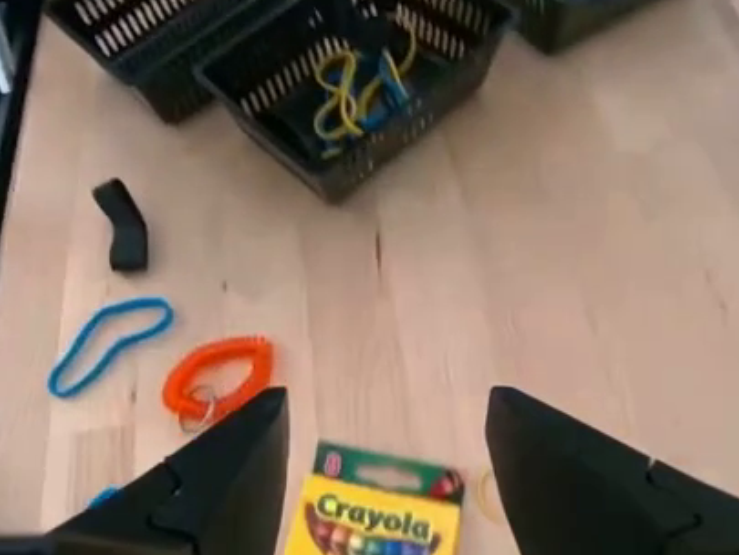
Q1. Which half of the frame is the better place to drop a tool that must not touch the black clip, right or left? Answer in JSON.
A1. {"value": "right"}

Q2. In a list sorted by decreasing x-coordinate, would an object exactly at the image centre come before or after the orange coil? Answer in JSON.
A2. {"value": "before"}

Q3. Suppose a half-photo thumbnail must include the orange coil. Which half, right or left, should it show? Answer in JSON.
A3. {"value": "left"}

